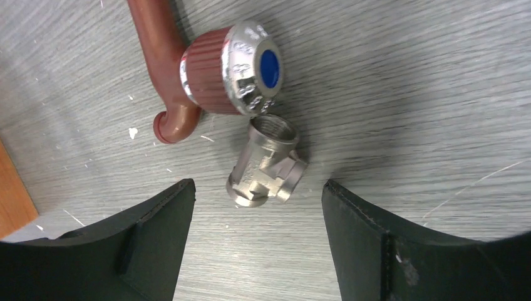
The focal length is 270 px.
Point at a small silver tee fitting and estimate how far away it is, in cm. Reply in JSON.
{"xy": [265, 164], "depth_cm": 13.3}
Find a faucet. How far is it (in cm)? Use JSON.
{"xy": [188, 82], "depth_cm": 11.5}
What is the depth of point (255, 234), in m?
0.191
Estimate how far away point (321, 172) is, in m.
0.148
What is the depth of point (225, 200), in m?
0.188
